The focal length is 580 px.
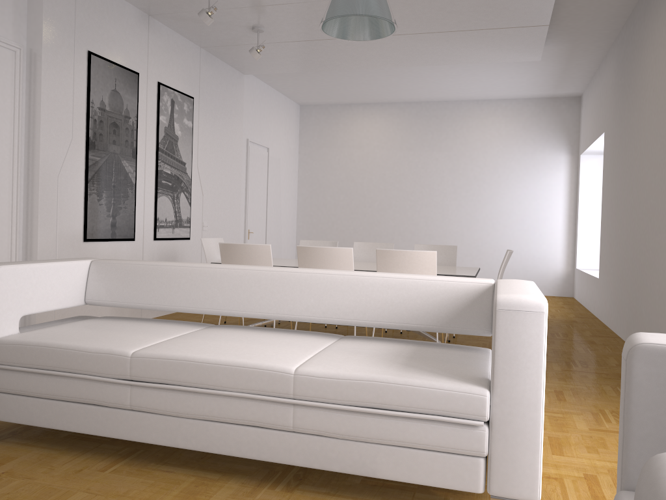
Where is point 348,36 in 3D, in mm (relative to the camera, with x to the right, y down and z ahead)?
(99, -1257, 3597)

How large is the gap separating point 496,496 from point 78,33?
511 centimetres

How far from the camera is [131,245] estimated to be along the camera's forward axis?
6.09 metres

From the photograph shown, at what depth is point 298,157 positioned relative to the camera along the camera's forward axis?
11.5 metres

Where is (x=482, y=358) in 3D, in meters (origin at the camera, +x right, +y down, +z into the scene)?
(0.67, 0.54, 2.57)

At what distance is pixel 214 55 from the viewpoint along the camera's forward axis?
25.2 feet

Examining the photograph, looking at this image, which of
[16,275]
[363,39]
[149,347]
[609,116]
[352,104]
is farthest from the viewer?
[352,104]

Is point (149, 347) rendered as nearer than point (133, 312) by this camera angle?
Yes

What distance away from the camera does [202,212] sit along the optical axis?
7541 mm

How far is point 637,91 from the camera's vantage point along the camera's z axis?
19.1 feet

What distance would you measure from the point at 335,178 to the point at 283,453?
9.20 meters

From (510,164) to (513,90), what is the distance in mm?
1321

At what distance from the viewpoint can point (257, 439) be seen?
2340mm

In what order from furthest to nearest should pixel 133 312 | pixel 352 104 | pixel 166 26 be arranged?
pixel 352 104
pixel 166 26
pixel 133 312

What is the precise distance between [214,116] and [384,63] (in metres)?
2.40

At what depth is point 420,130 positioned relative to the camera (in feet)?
35.5

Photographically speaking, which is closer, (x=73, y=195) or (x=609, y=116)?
(x=73, y=195)

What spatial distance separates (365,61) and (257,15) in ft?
6.56

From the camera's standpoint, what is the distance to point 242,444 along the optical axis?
2357 millimetres

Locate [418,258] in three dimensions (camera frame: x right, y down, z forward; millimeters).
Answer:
(656, 155, 4422)

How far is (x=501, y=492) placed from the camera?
2074 mm

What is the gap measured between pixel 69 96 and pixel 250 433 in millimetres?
4026

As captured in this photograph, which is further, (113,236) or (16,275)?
(113,236)
